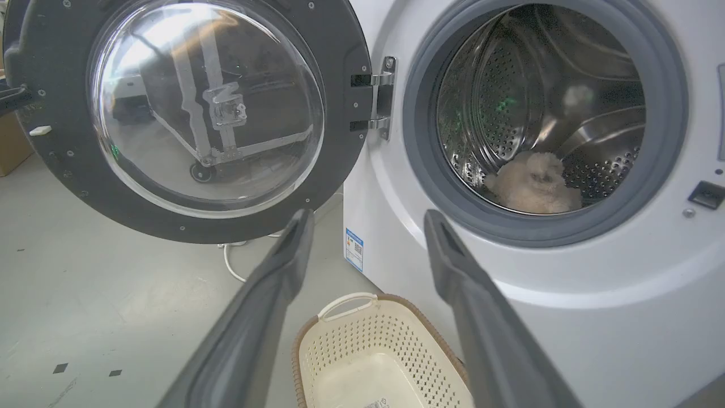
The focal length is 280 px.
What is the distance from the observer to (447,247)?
8.7 centimetres

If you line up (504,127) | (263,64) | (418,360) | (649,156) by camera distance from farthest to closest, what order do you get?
(504,127) → (418,360) → (263,64) → (649,156)

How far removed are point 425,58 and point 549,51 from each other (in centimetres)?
36.6

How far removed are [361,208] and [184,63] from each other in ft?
1.380

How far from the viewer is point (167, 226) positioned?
43.8cm

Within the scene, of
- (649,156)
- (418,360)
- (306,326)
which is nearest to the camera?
(649,156)

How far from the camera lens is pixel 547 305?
37.2 centimetres

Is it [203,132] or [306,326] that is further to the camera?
[306,326]

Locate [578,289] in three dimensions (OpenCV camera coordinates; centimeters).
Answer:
(28.1, 11.3, 34.7)

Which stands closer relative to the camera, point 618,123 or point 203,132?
point 203,132

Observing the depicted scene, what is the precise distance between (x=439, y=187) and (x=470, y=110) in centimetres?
35.1

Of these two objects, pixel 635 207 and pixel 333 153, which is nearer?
pixel 635 207

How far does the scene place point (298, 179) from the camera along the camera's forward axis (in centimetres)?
40.1

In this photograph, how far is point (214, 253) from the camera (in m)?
0.836

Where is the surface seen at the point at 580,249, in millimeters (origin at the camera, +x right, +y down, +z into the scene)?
(273, 59, 335)

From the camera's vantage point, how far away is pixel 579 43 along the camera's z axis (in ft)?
1.699

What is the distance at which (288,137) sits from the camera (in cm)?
37.7

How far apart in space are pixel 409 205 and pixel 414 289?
18.6 centimetres

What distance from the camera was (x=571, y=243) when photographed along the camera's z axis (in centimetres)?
34.5

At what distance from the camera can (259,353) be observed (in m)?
0.062

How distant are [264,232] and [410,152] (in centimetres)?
30.3

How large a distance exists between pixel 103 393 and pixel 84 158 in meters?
0.468

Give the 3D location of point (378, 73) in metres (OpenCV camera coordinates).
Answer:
(0.030, -0.226, 0.482)
